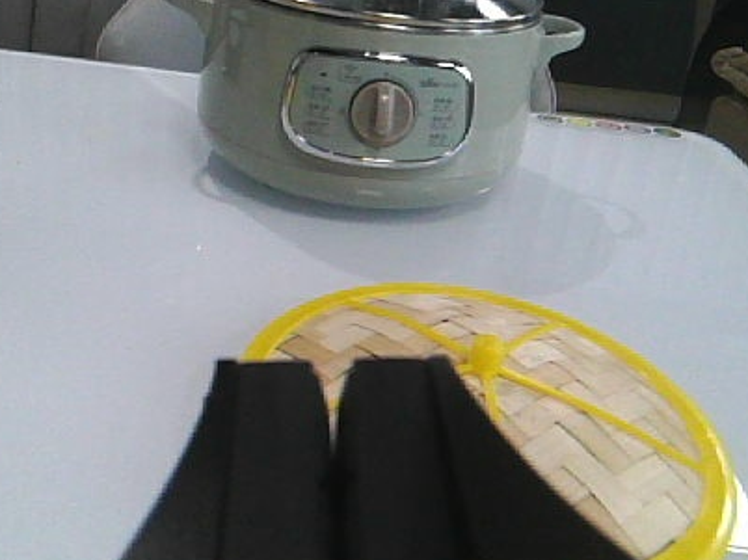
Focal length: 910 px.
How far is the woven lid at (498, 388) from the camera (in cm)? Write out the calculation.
True size ≈ 21.0 cm
Edges: (320, 299), (734, 507)
Size in pixels = √((734 − 320)² + (507 − 299)²) = 463 px
Distance from the camera = focal length × true size / size in pixels = 910 × 21.0 / 463 = 41.3 cm
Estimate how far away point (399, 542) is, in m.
0.086
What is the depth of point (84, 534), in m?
0.344
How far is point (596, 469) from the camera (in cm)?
36.3
